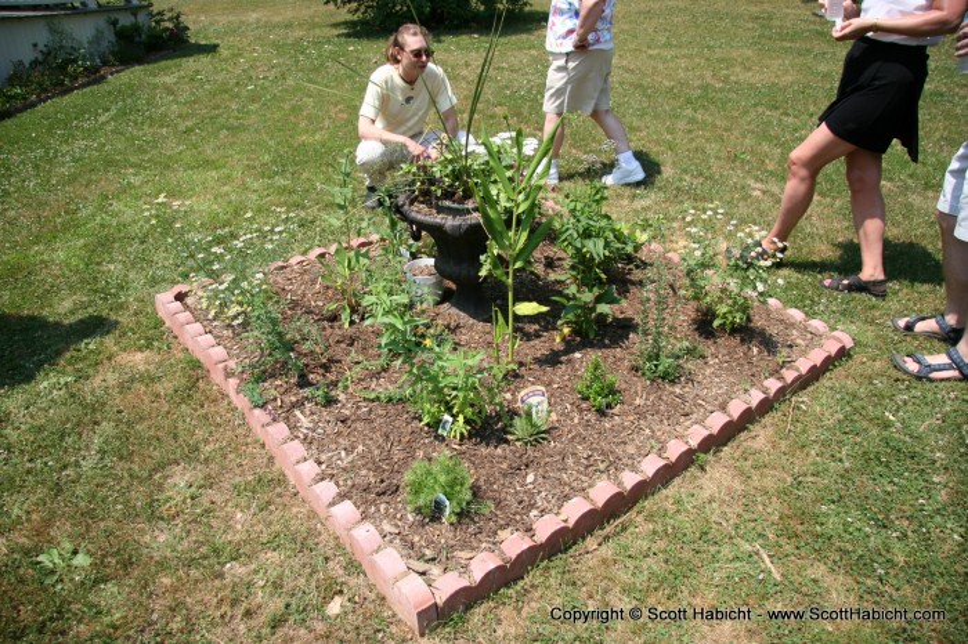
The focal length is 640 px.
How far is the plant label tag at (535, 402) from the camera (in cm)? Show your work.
Endpoints: (538, 385), (538, 422)
Physical size ≈ 16.4 cm
Size in pixels = 422 - 385 = 37 px
Depth = focal length · physical size / size in pixels = 640 · 16.4 / 37 = 283.7 cm
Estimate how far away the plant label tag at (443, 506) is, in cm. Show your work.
Endpoints: (442, 493), (442, 520)
Physical size ≈ 10.5 cm
Size in pixels = 520 - 493 = 27 px
Depth = focal length · physical size / size in pixels = 640 · 10.5 / 27 = 248.9 cm
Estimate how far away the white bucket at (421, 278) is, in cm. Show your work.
Endpoints: (418, 258), (432, 306)
Physical size ≈ 28.7 cm
Size in pixels = √((432 - 418)² + (306 - 258)²) = 50 px
Depth = focal length · physical size / size in pixels = 640 · 28.7 / 50 = 367.4 cm
